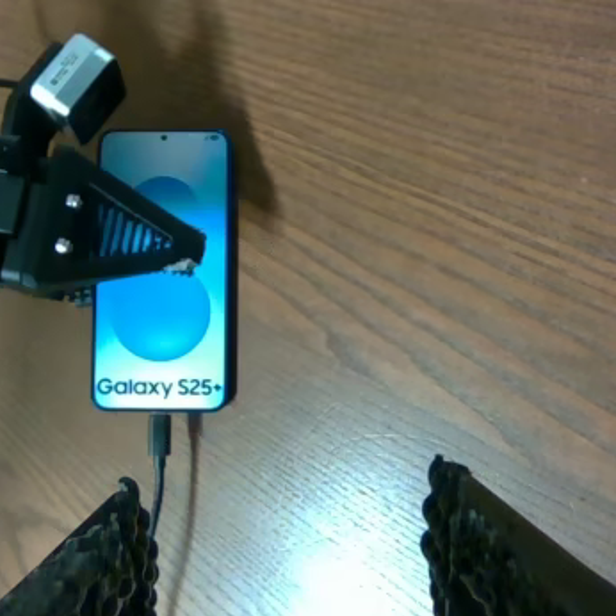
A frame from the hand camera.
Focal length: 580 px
- Is the phone left or right of the robot hand?
- left
- How far ahead of the fingertips is the phone, measured along the gripper's pointing direction? I need it in metres.
- 0.210 m
